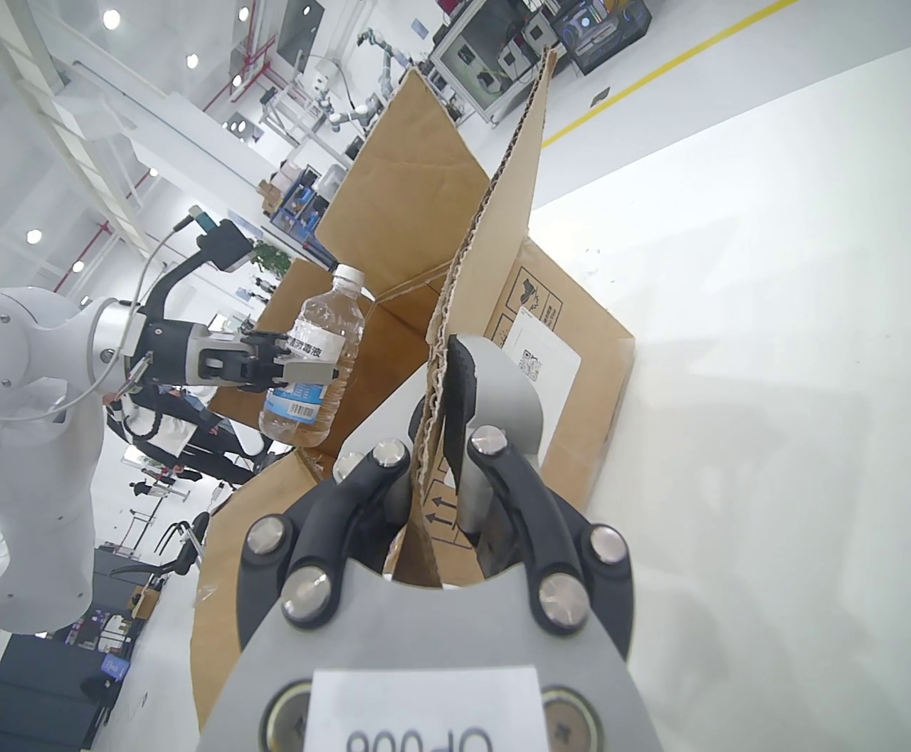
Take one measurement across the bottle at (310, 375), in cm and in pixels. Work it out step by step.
Actual size ≈ 18.1 cm
Opposite edges: (287, 444), (349, 266)
Size in the image = √((349 - 287)² + (444 - 266)²) = 188 px
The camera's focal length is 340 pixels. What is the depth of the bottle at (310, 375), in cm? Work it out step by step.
Depth = focal length · actual size / size in the image = 340 · 18.1 / 188 = 32.7 cm
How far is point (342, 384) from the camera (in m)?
0.34
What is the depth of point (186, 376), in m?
0.27
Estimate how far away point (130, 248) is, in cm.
604.0
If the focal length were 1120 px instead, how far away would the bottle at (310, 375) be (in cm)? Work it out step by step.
Depth = focal length · actual size / size in the image = 1120 · 18.1 / 188 = 107.8 cm
